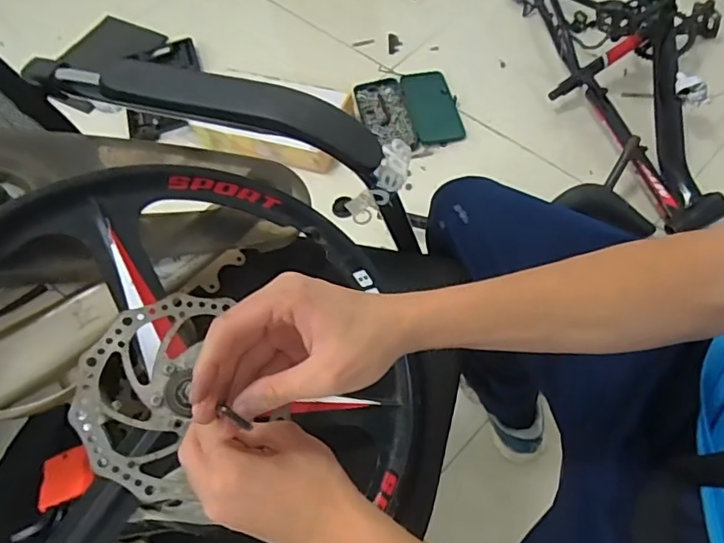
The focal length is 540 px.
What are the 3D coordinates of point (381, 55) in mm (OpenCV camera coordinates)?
(61, -592, 1501)

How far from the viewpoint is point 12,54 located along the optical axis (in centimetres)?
166.6

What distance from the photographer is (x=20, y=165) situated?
20.26 inches

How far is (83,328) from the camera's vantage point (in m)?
0.496

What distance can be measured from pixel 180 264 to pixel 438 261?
27.5cm

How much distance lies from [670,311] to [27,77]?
63.9 cm

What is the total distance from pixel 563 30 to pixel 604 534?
4.291 feet

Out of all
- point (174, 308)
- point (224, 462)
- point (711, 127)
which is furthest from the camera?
point (711, 127)

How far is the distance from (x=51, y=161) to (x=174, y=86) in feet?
0.434

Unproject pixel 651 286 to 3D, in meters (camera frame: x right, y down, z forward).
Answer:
(0.192, 0.010, 0.338)

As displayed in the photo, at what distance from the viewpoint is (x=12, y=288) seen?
494mm

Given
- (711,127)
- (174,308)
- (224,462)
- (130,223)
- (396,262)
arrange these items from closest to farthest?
(224,462) → (174,308) → (130,223) → (396,262) → (711,127)

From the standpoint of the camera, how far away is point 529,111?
4.364ft

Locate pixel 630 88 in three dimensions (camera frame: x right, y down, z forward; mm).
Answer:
(709, -481, 1370)

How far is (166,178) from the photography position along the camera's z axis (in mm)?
502

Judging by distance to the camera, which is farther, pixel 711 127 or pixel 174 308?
pixel 711 127

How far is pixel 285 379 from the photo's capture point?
0.320 meters

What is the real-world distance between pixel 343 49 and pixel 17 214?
1.277 m

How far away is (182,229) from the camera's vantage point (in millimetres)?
534

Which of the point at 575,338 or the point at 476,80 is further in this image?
the point at 476,80

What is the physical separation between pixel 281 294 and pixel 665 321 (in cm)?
25.4

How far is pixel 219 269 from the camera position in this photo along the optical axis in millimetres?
669

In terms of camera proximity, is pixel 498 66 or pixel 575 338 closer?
pixel 575 338
